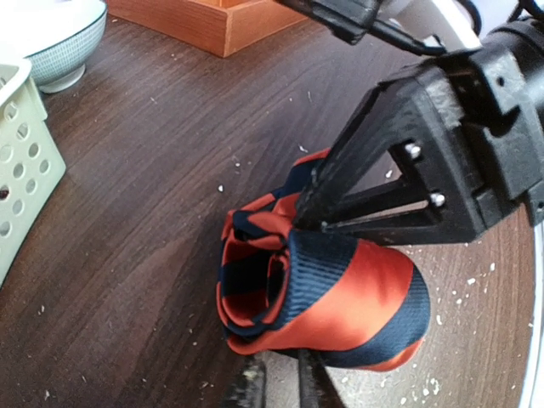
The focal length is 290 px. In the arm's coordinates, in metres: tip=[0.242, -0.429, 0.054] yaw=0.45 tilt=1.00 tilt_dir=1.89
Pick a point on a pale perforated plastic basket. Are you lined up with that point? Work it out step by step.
Pale perforated plastic basket: pixel (32, 167)
Going straight down, the gripper lands at: (266, 361)
Gap right in the image: about -0.141 m
Gap up in the image: about 0.077 m
Image right, in the arm's axes = (cos(yaw), sin(yaw)) = (cos(0.45), sin(0.45)) = (0.900, 0.435)
Image up, in the arm's axes = (-sin(yaw), cos(yaw)) = (-0.435, 0.900)
Move = gap right * image right + gap up * image up = -0.141 * (0.900, 0.435) + 0.077 * (-0.435, 0.900) = (-0.160, 0.008) m
Goal = tip + move = (0.242, -0.429) + (-0.160, 0.008) = (0.082, -0.421) m
Length of the move = sqrt((-0.160)^2 + 0.008^2) = 0.160 m
Lined up (within 0.02 m)? 0.160 >= 0.02, so no
